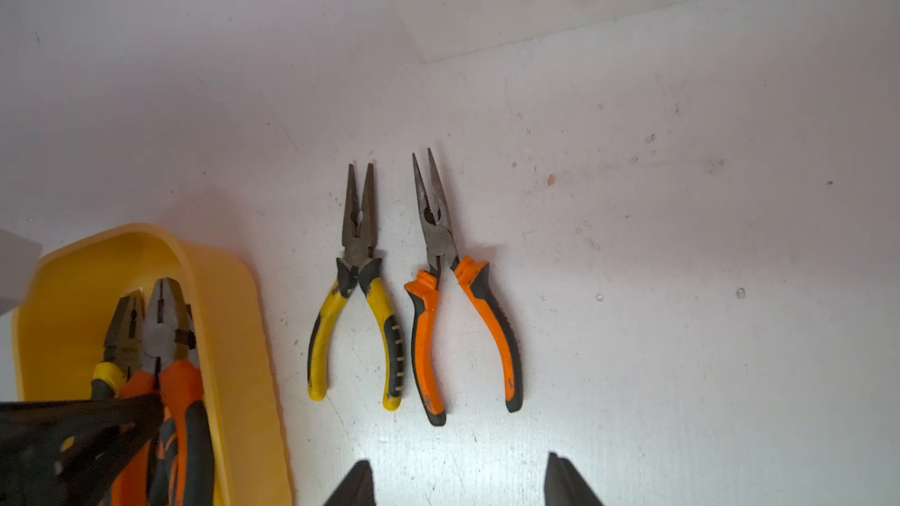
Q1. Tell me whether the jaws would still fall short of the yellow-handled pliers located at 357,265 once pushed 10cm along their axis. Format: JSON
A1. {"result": true}

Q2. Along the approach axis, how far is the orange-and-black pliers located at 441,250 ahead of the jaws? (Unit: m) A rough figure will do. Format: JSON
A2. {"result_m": 0.15}

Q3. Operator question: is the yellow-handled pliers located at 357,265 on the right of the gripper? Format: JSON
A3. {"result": false}

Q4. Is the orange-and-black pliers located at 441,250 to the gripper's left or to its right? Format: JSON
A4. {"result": "left"}

